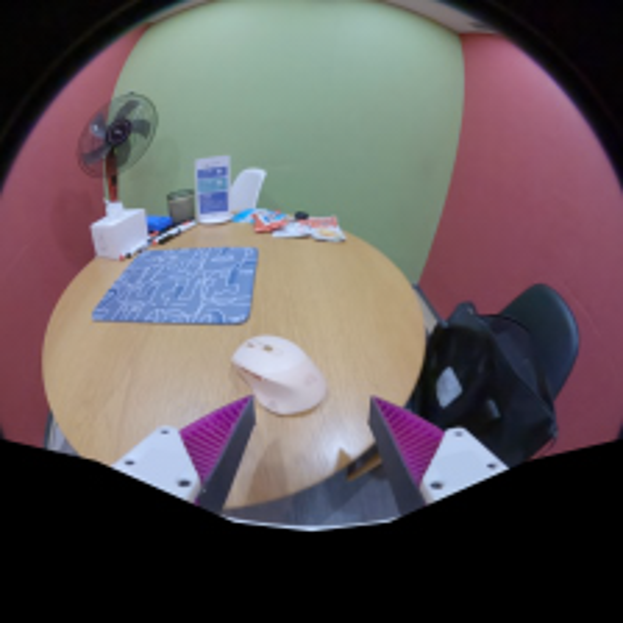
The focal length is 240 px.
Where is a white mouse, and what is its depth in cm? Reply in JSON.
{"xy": [279, 374], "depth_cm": 22.8}
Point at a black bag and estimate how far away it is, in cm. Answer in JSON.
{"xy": [482, 374], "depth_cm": 36.6}
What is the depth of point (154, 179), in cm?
110.6
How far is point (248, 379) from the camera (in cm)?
24.5
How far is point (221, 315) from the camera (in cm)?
33.9
